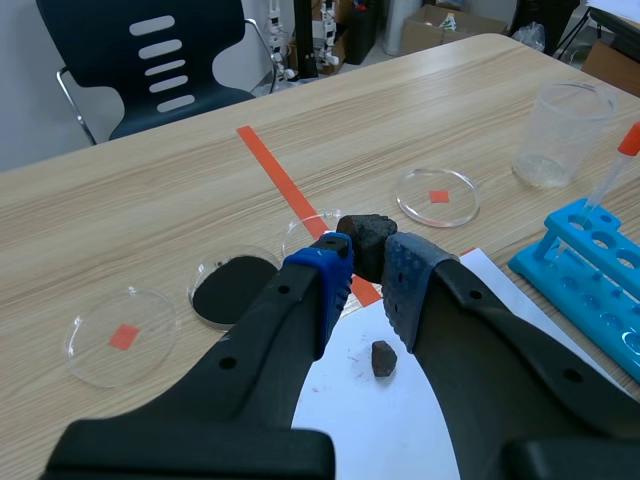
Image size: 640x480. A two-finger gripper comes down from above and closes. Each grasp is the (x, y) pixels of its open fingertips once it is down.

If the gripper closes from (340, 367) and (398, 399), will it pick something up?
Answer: No

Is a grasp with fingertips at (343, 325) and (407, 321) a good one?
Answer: No

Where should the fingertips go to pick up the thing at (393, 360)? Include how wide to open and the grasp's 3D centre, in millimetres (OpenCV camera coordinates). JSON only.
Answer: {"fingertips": [[357, 361], [408, 362]], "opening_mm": 40, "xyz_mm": [47, 90, 311]}

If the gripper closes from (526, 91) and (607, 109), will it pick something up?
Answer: No

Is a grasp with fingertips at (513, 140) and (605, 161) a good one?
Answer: No

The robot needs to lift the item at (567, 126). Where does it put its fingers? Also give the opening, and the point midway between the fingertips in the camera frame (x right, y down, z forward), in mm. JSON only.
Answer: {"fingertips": [[523, 108], [611, 134]], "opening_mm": 90, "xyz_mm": [261, -136, 421]}

